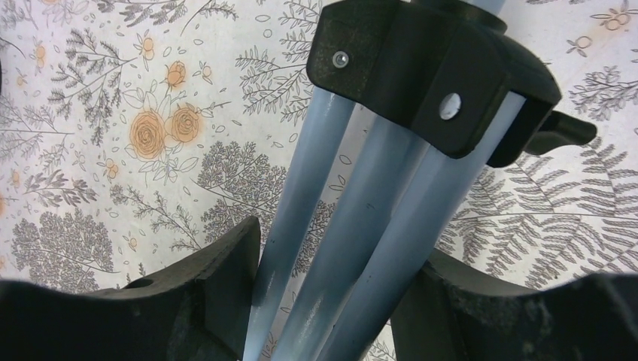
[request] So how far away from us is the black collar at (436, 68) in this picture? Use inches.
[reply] Approx. 3.1 in
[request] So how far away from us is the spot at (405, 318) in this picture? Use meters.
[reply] Approx. 0.101 m
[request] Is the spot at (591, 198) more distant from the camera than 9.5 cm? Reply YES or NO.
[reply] YES
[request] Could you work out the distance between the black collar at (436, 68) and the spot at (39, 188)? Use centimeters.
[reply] Approx. 39.5 cm
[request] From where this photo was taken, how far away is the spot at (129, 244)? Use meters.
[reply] Approx. 0.280 m
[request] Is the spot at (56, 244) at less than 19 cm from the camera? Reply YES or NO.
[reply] NO
